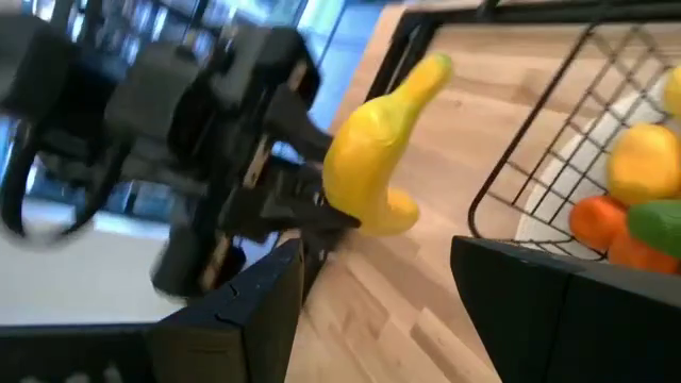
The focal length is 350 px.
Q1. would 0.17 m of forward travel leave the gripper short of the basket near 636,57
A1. Yes

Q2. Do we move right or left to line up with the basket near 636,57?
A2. Right

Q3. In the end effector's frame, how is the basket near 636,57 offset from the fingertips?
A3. Right 0.259 m, up 0.062 m, forward 0.247 m

